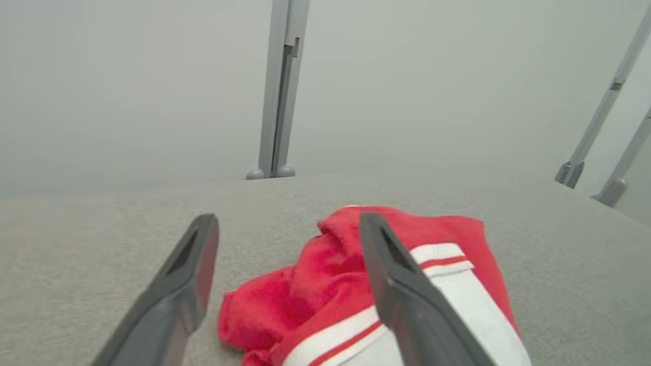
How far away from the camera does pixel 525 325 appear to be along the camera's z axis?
0.284 meters

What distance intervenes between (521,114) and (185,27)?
2.821 ft

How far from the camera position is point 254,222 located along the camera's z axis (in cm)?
34.4

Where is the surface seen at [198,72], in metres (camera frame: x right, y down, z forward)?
(-0.214, -0.187, 0.591)

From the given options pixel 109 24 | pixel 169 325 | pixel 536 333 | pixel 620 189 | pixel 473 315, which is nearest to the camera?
pixel 169 325

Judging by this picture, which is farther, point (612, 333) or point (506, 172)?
point (506, 172)

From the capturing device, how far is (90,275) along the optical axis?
0.826 feet

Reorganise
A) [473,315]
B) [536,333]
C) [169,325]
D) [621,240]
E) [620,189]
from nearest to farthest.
[169,325]
[473,315]
[536,333]
[621,240]
[620,189]

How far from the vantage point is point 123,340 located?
64mm

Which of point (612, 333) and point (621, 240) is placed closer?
point (612, 333)

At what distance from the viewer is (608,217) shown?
1.632 feet

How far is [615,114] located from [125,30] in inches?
51.83

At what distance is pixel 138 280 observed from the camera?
25.4 cm

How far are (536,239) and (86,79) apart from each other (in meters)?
0.644

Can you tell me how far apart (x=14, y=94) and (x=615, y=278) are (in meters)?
0.786

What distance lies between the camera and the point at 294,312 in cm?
21.4

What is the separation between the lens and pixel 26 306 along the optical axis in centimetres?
21.9

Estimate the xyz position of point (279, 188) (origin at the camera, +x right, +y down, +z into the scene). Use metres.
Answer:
(-0.054, 0.007, 0.422)

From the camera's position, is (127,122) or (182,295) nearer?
(182,295)

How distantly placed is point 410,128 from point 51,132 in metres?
0.715

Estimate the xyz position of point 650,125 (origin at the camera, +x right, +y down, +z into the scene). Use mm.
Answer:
(886, -156, 1016)

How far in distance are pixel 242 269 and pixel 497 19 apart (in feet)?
2.642

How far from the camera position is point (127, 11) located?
502 millimetres
